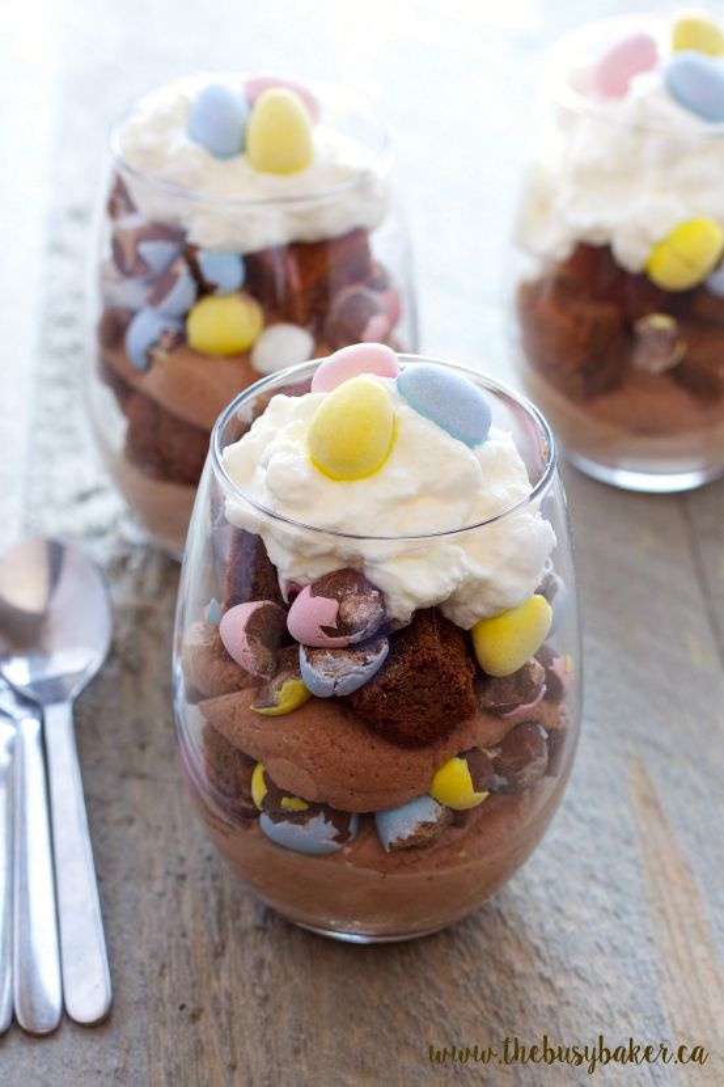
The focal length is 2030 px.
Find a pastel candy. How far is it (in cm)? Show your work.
Position in the image: (352, 430)
Edges: (331, 478), (373, 379)
Size in pixels = √((373 - 331)² + (478 - 379)²) = 108 px
Real size ≈ 2.2 cm
Depth = focal length · real size / size in pixels = 2030 · 2.2 / 108 = 41.4 cm
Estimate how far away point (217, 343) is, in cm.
52.5
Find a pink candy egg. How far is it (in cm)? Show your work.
Position in the image: (355, 366)
Edges: (312, 379), (394, 354)
Size in pixels = √((394 - 312)² + (379 - 354)²) = 86 px
Real size ≈ 1.8 cm
Depth = focal length · real size / size in pixels = 2030 · 1.8 / 86 = 42.5 cm
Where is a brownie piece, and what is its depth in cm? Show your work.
Position in the image: (420, 682)
Edges: (388, 739), (454, 625)
Size in pixels = √((454 - 388)² + (739 - 625)²) = 132 px
Real size ≈ 2.7 cm
Depth = focal length · real size / size in pixels = 2030 · 2.7 / 132 = 41.5 cm
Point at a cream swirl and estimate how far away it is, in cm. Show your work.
Position in the image: (393, 511)
Edges: (225, 466), (547, 555)
Size in pixels = √((547 - 225)² + (555 - 466)²) = 334 px
Real size ≈ 6.8 cm
Depth = focal length · real size / size in pixels = 2030 · 6.8 / 334 = 41.3 cm
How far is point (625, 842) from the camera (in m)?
0.490
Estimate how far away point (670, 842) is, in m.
0.490
